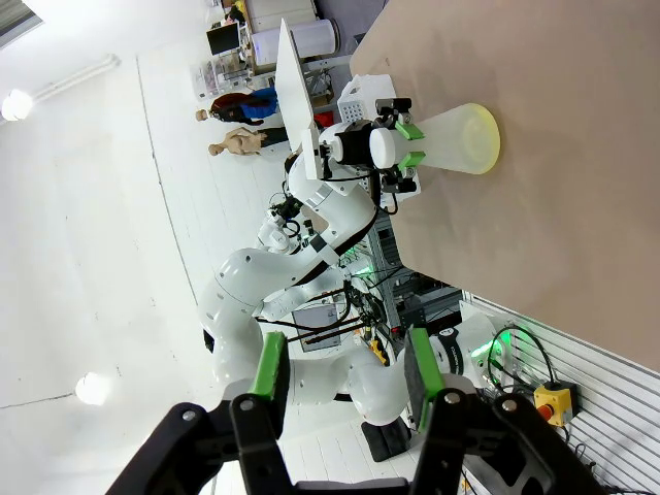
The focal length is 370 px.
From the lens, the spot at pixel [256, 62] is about 9.8 ft away.
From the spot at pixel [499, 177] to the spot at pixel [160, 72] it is 14.7 ft.
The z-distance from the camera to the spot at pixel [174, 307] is 12.9 ft.
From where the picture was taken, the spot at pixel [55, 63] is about 10.4 ft away.
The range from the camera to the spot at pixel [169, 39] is 12.1 ft.
